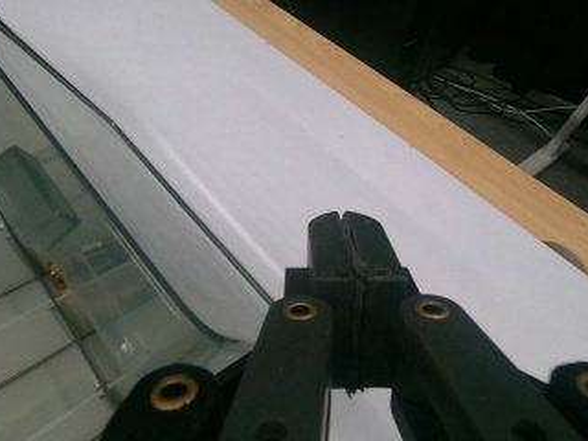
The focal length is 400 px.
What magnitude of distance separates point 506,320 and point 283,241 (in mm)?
154

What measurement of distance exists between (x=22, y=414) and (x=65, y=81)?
0.883 ft

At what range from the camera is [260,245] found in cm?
26.6

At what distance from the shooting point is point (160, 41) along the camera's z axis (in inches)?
15.91

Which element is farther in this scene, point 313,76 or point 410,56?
point 410,56

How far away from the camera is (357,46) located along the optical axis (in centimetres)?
148.7

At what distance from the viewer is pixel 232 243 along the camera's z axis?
26.4 cm

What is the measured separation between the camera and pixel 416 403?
0.223 ft

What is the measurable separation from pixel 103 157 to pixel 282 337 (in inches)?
10.89

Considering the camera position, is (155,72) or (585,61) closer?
(155,72)

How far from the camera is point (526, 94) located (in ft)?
5.747

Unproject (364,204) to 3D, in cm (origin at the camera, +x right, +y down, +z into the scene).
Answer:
(5.4, -1.2, 30.1)

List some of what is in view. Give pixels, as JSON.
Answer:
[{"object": "lid", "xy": [90, 184]}]

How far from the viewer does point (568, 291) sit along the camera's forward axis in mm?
275

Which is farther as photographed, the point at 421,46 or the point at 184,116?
the point at 421,46

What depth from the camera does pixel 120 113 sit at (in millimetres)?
329

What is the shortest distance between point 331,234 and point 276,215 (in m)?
0.185

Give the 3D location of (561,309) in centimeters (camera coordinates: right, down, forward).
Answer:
(18.2, 6.1, 26.4)
